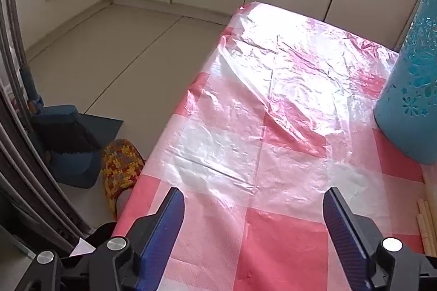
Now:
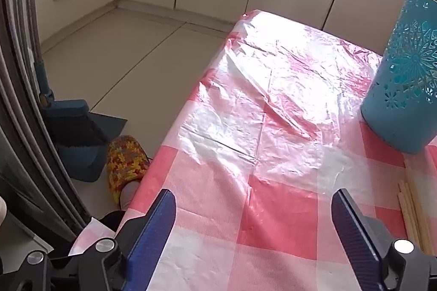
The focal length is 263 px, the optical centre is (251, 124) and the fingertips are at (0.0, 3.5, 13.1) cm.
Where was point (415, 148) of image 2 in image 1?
[434, 158]
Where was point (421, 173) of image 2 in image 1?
out of view
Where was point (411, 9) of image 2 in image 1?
[434, 1]
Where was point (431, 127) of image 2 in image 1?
out of view
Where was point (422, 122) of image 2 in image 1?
out of view
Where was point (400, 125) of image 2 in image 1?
[419, 134]
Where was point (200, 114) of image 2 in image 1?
[188, 131]
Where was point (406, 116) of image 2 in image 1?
[426, 125]
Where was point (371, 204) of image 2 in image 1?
[388, 230]
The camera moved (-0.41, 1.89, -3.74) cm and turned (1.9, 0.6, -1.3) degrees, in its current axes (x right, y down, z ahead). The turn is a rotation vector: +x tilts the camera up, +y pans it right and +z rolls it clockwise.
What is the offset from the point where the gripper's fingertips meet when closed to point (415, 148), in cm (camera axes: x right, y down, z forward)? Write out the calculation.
Same point in image 1: (434, 158)
Lens distortion: too large to triangulate
Depth ≈ 25.7 cm
Right of the camera ≈ 18.6 cm
Down from the camera ≈ 2.7 cm
From the fingertips = (right, down, depth) - fingertips = (18.6, 2.7, 25.7) - (0.0, 3.5, 13.1) = (18.6, -0.8, 12.6) cm
If I closed now, would that point be between the fingertips? no
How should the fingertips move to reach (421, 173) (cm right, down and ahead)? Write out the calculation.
Same point in image 1: out of view, so can't triangulate
Depth ≈ 24.4 cm
Right of the camera ≈ 18.8 cm
Down from the camera ≈ 5.4 cm
From the fingertips = (right, down, depth) - fingertips = (18.8, 5.4, 24.4) - (0.0, 3.5, 13.1) = (18.8, 1.9, 11.3) cm
If I closed now, would that point be between the fingertips? no
